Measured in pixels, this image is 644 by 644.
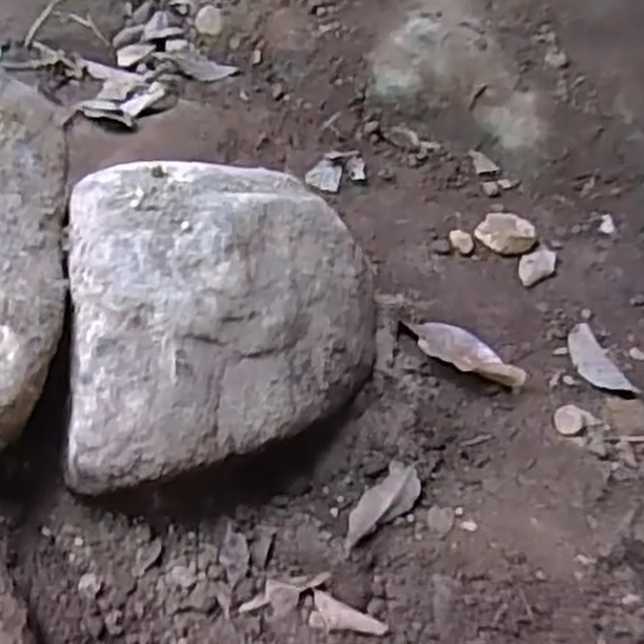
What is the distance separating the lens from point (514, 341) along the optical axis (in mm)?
698

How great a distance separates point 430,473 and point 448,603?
101 mm

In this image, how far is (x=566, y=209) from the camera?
800 mm

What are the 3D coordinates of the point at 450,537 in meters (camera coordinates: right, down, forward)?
(0.093, 0.158, 0.609)

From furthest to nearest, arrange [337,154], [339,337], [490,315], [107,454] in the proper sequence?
1. [337,154]
2. [490,315]
3. [339,337]
4. [107,454]

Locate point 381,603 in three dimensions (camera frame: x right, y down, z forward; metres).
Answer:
(0.043, 0.206, 0.600)

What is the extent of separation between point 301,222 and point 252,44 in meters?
0.34

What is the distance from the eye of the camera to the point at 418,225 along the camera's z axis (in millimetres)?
767

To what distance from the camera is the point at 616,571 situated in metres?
0.60

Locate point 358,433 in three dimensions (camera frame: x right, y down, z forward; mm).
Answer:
(27, 86, 640)

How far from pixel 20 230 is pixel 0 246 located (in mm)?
20

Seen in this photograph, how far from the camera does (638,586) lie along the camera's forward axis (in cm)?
60.3

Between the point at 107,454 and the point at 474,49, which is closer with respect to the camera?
the point at 107,454

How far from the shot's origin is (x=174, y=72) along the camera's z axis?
832mm

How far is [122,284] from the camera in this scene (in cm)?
51.0

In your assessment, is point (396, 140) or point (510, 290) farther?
point (396, 140)

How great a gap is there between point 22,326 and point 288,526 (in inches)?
9.43

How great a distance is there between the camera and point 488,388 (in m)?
0.65

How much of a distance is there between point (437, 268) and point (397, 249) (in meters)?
0.04

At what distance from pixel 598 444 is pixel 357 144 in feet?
1.16

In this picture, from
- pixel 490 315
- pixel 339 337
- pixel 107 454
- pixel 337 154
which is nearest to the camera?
pixel 107 454

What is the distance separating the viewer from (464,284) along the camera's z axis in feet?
2.37
